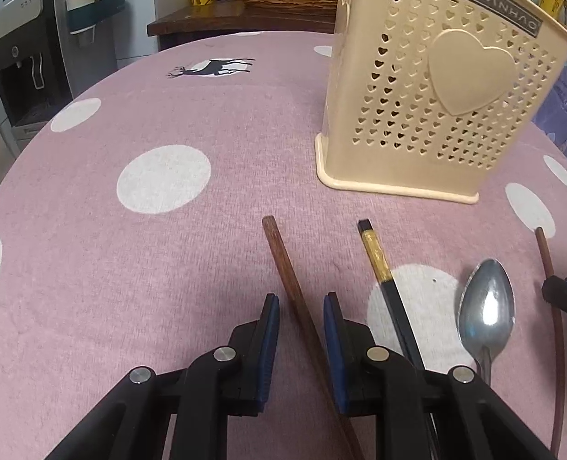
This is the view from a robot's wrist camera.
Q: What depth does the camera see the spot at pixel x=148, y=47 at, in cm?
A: Around 64.8 centimeters
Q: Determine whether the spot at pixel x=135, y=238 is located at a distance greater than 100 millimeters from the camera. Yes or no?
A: Yes
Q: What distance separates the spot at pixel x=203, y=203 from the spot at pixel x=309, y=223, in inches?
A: Around 2.6 inches
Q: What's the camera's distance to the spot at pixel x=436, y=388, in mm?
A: Around 61 millimeters
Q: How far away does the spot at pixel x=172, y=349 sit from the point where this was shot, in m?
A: Around 0.115 meters
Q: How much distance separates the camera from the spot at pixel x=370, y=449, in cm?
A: Around 9.0 centimeters
